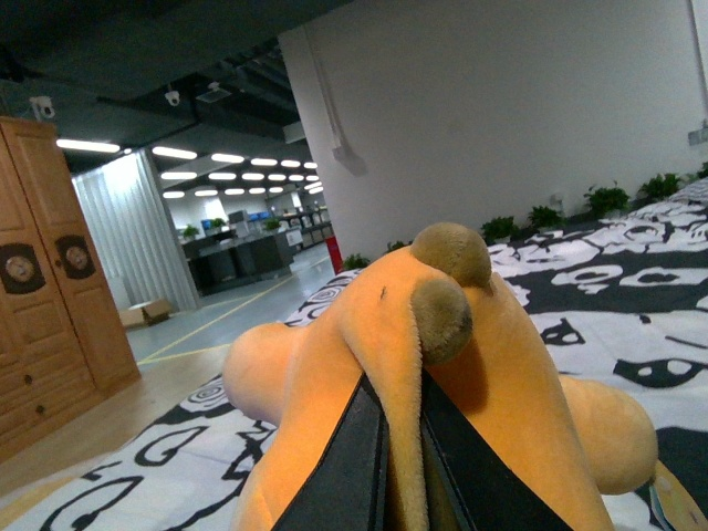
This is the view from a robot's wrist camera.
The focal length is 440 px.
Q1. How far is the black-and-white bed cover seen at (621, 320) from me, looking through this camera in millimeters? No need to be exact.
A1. Its depth is about 585 mm.

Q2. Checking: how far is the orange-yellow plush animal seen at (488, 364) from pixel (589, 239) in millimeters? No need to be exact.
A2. Best guess: 1180 mm.

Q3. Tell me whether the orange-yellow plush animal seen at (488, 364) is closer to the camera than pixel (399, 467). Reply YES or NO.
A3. NO.

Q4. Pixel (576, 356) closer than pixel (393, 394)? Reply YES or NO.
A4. NO.

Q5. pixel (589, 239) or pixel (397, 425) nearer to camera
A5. Pixel (397, 425), it seems.

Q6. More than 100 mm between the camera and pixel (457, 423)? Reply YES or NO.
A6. NO.

